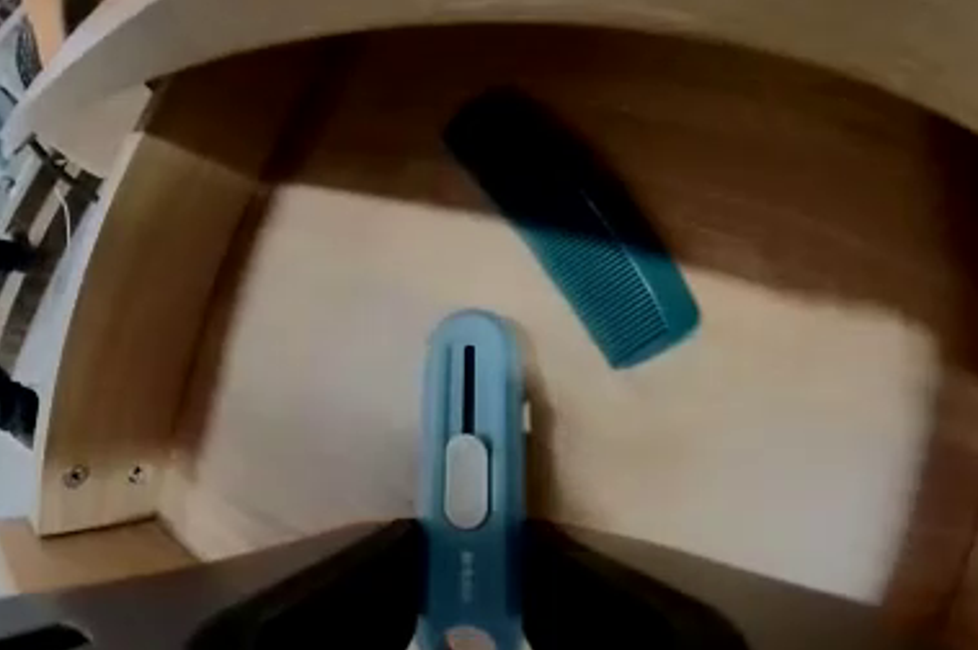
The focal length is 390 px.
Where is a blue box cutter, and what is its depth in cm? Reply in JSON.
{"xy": [470, 450], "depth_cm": 10.6}
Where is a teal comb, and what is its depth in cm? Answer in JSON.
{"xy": [576, 236], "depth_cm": 11.5}
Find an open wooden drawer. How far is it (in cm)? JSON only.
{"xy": [811, 432], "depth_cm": 9.6}
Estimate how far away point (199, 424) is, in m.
0.163
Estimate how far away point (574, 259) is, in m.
0.116
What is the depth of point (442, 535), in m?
0.100
